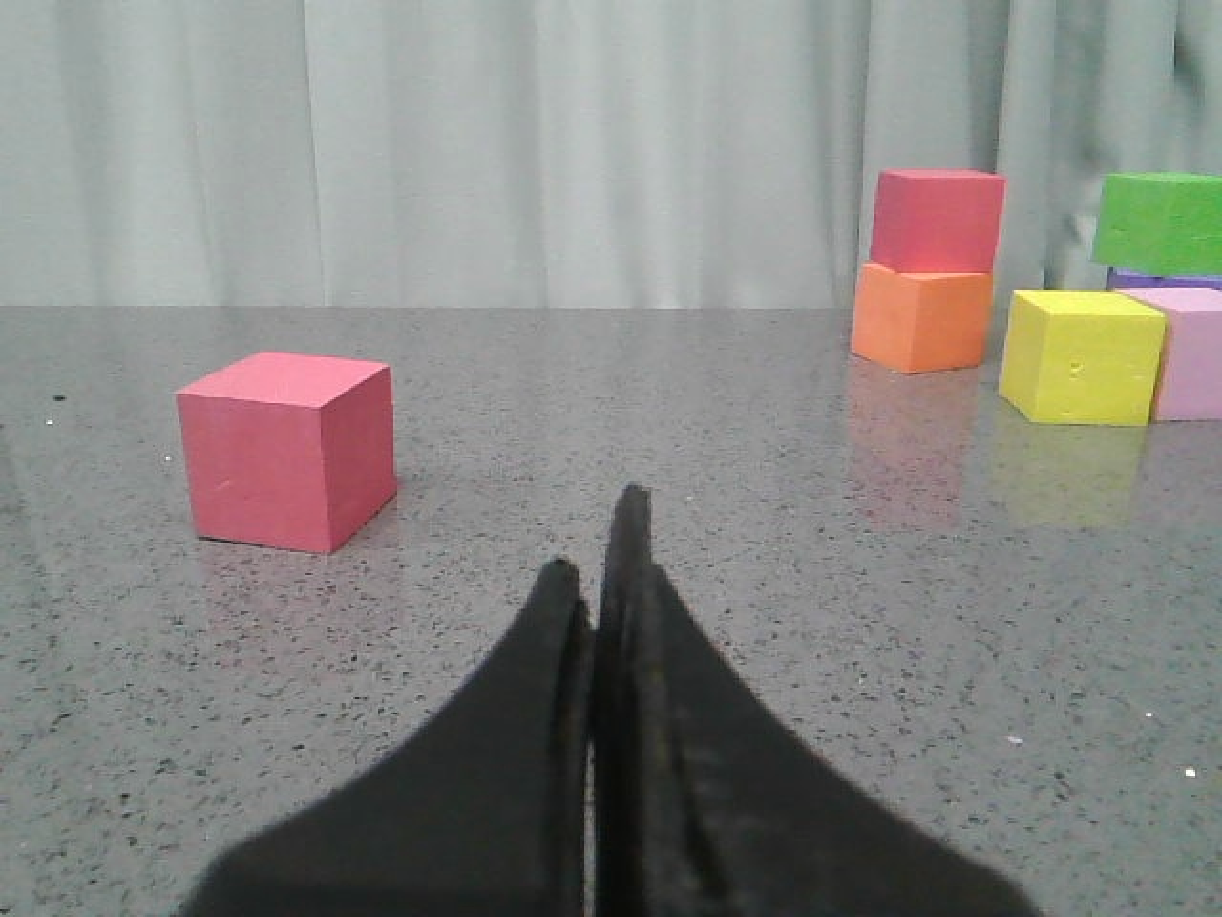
| width of the lone red cube at pixel x=289, y=449 | 7.9 cm. |
